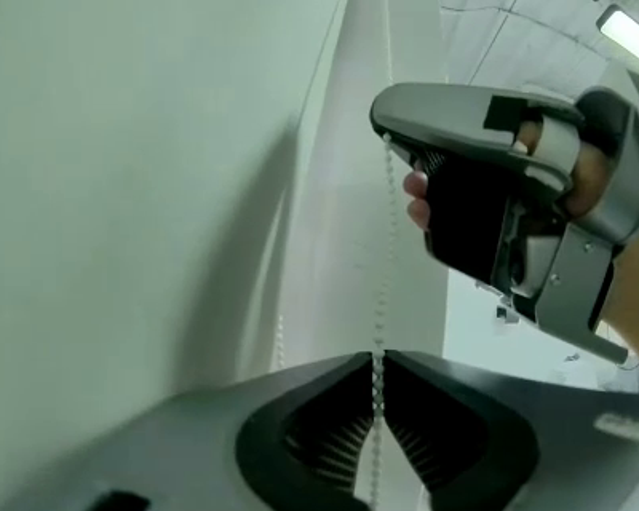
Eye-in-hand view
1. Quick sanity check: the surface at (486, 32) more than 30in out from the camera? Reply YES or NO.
YES
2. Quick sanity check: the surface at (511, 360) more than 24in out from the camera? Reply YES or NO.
YES
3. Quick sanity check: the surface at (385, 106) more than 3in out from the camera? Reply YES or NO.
YES
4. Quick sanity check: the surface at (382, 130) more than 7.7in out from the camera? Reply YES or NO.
NO
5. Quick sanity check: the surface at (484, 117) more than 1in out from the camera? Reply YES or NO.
YES
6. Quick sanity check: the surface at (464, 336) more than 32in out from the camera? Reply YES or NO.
YES
